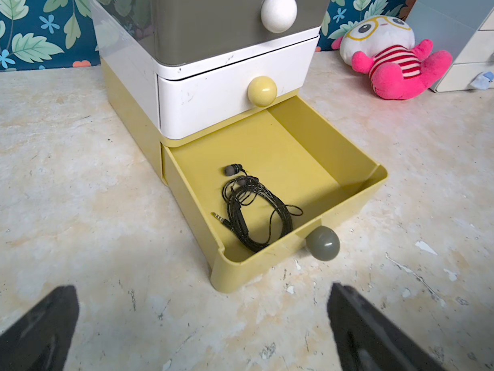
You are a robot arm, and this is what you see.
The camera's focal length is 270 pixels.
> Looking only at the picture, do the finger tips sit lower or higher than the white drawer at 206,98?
Lower
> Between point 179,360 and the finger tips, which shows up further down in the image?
Point 179,360
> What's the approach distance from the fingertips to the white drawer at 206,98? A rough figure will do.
18 centimeters
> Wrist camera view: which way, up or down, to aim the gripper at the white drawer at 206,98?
Up
